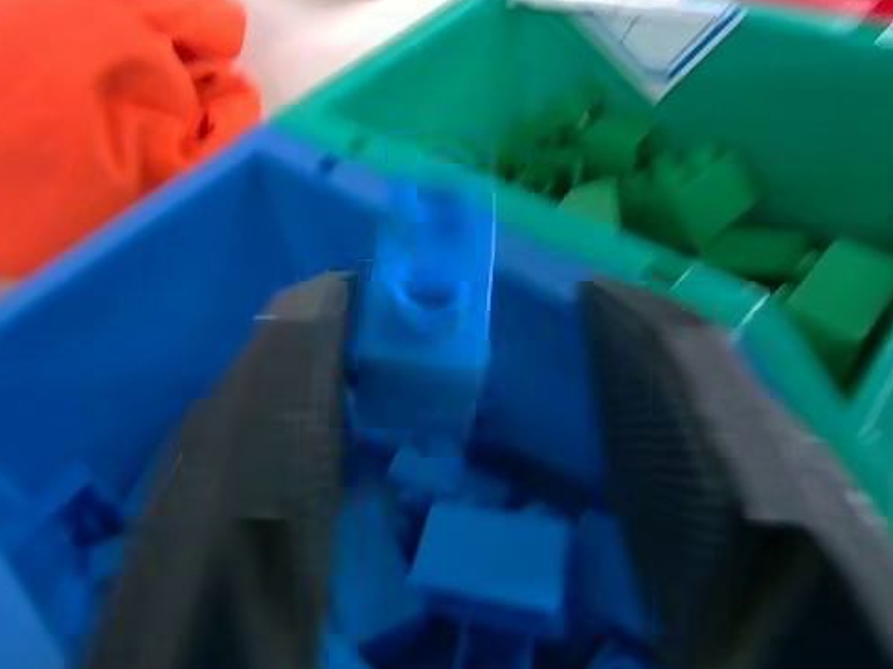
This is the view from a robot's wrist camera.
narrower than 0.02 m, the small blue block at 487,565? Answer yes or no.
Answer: no
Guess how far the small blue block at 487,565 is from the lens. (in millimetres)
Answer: 157
